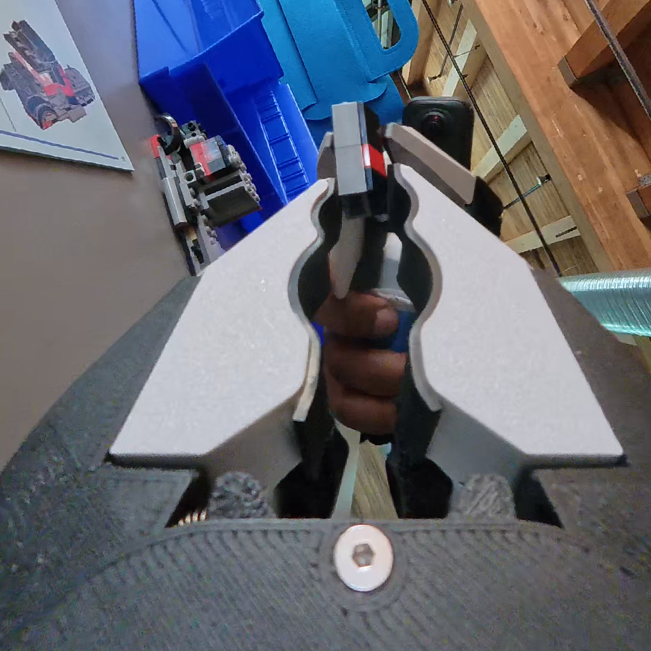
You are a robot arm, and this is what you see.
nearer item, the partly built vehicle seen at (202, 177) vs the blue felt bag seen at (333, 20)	the partly built vehicle
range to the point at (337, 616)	5 cm
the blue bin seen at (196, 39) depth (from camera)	32 cm
